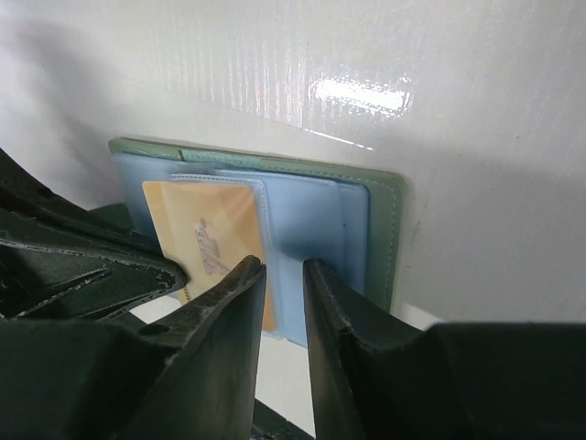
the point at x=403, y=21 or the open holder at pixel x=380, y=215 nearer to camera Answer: the point at x=403, y=21
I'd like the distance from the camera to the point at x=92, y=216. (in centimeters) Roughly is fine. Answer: about 18 centimeters
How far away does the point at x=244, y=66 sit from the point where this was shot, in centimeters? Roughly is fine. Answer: about 13 centimeters
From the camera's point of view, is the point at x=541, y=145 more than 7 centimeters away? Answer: yes
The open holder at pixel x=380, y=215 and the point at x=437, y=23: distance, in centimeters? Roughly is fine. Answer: about 6 centimeters
